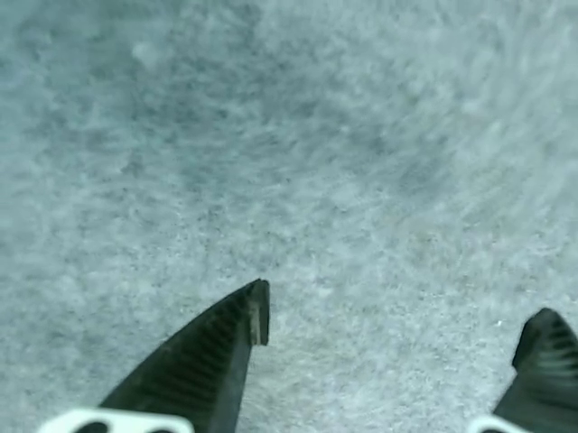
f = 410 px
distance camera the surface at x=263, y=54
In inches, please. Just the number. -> 5.0
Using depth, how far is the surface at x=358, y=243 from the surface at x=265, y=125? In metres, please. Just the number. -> 0.054
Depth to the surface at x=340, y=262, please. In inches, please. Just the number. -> 5.9
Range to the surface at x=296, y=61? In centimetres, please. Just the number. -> 12.8
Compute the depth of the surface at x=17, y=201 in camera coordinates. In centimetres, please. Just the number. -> 14.3
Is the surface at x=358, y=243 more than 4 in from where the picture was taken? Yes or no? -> Yes
